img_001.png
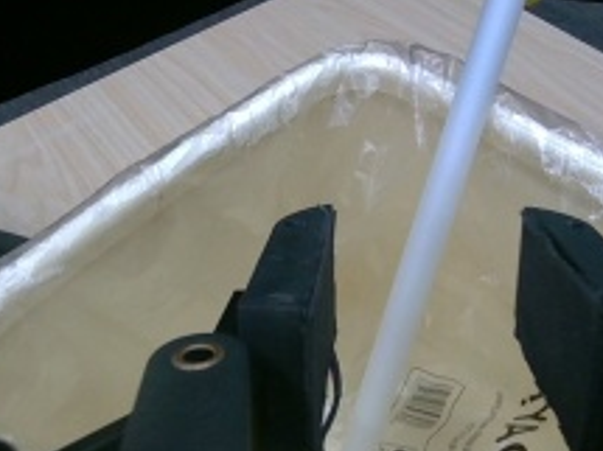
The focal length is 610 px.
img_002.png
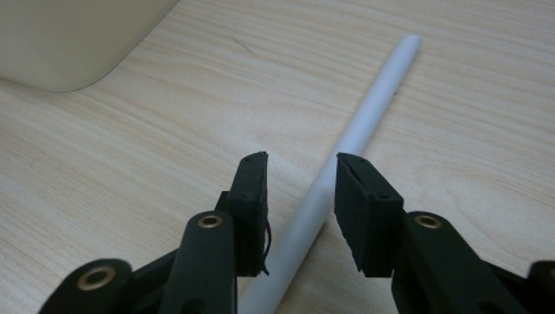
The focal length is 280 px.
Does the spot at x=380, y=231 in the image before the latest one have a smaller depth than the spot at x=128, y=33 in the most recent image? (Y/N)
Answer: N.
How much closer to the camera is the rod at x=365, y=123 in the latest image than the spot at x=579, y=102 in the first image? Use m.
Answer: 0.250 metres.
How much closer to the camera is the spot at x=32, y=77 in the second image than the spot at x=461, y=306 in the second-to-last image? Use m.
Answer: 0.077 metres.
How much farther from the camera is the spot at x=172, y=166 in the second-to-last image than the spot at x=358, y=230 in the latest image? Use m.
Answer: 0.093 metres.
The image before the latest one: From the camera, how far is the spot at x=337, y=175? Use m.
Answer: 0.199 metres.
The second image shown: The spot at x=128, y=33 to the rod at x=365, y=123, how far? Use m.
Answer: 0.145 metres.
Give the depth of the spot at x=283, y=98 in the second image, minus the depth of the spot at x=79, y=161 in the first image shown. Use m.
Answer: -0.233 metres.
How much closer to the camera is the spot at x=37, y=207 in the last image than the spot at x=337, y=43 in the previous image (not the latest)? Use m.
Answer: 0.314 metres.
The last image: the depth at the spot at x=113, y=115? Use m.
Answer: 0.148 metres.
